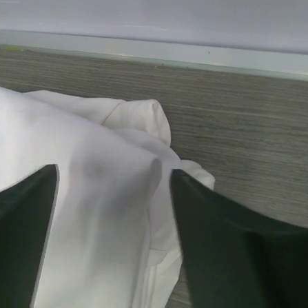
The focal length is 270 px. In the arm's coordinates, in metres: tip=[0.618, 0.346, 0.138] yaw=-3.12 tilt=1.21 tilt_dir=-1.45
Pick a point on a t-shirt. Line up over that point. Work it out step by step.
T-shirt: at (75, 177)
Where the gripper would land: (127, 185)
Gap right in the image ≈ -0.036 m
Gap up in the image ≈ 0.007 m
Image right, in the arm's axes = (cos(yaw), sin(yaw)) = (cos(-3.12), sin(-3.12)) = (-1.000, -0.022)
Image up, in the arm's axes = (-sin(yaw), cos(yaw)) = (0.022, -1.000)
Move = gap right × image right + gap up × image up = -0.036 × (-1.000, -0.022) + 0.007 × (0.022, -1.000) = (0.036, -0.006) m
Goal = tip + move = (0.618, 0.346) + (0.036, -0.006) = (0.654, 0.340) m
Distance to move = √(0.036² + (-0.006)²) = 0.036 m
Lined up before the move (within 0.02 m)? 0.036 ≥ 0.02, so no
